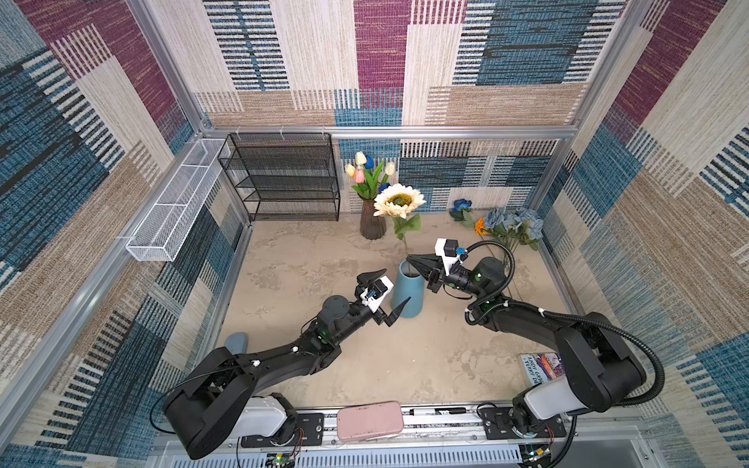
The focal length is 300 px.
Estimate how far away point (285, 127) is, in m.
0.954
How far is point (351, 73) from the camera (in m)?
0.842
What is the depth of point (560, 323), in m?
0.509
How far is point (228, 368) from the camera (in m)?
0.475
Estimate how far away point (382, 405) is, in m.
0.770
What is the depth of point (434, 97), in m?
0.913
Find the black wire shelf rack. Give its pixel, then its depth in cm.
(280, 176), 112.9 cm
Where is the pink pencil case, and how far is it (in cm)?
(369, 421), 75.3 cm
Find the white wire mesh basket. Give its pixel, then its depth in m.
(198, 170), 0.893 m
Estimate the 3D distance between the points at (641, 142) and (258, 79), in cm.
103.3
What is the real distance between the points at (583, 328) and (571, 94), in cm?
77.4
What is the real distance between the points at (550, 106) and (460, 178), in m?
0.362
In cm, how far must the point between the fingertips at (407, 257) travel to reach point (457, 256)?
13.7
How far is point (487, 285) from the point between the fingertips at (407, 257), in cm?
20.4
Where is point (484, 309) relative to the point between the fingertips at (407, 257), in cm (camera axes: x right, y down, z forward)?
16.6, 11.6, -8.6
